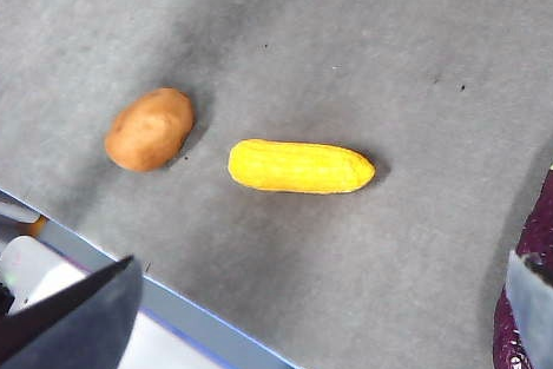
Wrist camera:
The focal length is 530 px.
<question>how long is the thing, the yellow corn cob
In cm, please.</question>
<answer>Roughly 12.7 cm.</answer>
<question>Along the viewing direction, how far away is the yellow corn cob? In cm, please.</question>
<answer>Roughly 44.1 cm.</answer>
<question>Estimate the yellow corn cob's real width, not how big it looks in the image. In cm, please.</question>
<answer>Roughly 4.0 cm.</answer>
